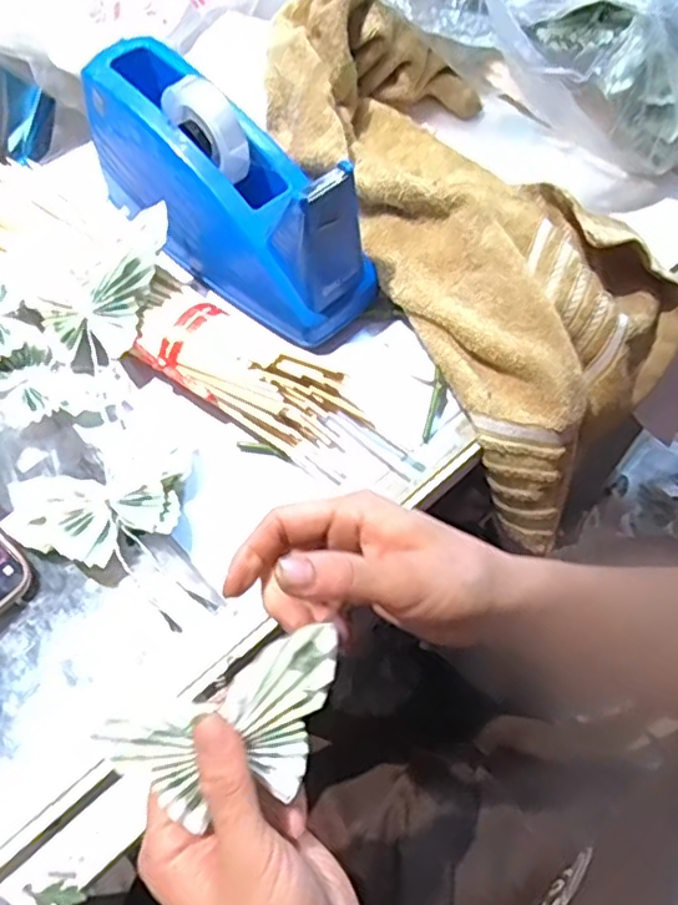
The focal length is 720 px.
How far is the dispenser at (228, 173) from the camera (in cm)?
46.4
